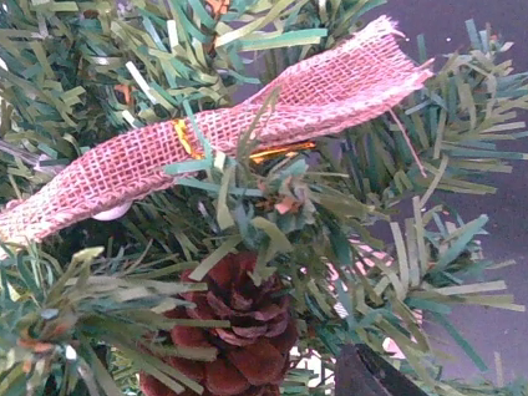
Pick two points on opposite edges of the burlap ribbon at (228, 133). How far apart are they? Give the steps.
Real size ≈ 9.9 cm
Edge pixels: (0, 237), (404, 55)
Apparent size = sqrt((404 - 0)^2 + (237 - 55)^2) = 443 px
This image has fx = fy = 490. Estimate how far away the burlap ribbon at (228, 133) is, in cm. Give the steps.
Distance = focal length * real size / apparent size = 490 * 9.9 / 443 = 11.0 cm
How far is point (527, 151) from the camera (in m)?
0.278
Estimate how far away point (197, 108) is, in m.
0.115
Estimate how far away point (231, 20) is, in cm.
10.2
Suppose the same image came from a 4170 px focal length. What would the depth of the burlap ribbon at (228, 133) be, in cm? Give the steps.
Distance = focal length * real size / apparent size = 4170 * 9.9 / 443 = 93.2 cm
